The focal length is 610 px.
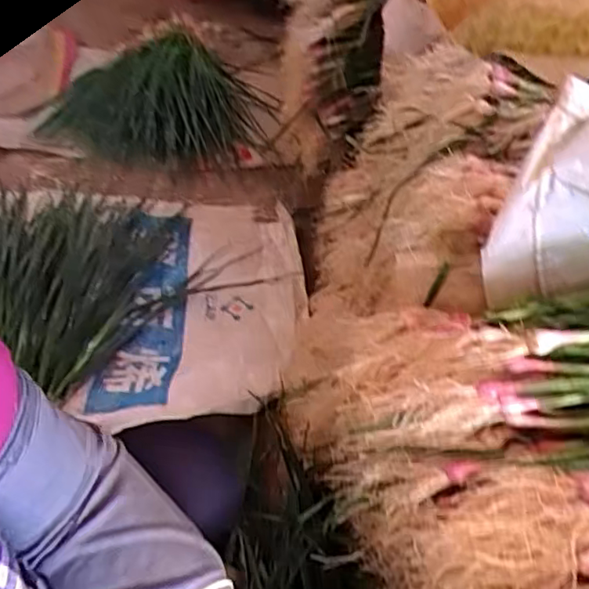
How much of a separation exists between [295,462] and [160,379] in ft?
1.055

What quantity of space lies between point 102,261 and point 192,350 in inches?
9.44

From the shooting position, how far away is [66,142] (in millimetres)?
1377

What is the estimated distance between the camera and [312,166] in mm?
1165

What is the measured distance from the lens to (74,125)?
1435 mm

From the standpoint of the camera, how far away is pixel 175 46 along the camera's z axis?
4.931 feet

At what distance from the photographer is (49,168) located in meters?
1.309

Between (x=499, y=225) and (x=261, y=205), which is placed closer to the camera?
(x=499, y=225)

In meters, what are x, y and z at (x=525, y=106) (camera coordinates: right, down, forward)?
(0.218, -0.177, 0.574)

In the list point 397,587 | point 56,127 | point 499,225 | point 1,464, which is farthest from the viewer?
point 56,127

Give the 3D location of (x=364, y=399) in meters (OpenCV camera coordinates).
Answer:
(0.056, 0.085, 0.488)

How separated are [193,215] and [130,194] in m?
0.131

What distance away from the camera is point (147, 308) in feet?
3.516

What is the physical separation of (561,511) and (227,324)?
73.3cm

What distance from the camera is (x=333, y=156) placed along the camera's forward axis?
3.581 ft

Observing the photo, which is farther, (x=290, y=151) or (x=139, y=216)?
(x=290, y=151)

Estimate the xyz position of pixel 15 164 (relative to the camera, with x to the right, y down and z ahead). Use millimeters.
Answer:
(-603, -280, 1312)

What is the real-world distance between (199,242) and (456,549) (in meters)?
0.899

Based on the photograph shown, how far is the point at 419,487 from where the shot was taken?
0.433 metres

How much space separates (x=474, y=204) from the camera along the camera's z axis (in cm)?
53.0

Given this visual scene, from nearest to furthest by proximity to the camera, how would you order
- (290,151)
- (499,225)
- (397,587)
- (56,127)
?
1. (397,587)
2. (499,225)
3. (290,151)
4. (56,127)

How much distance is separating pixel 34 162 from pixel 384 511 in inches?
45.60
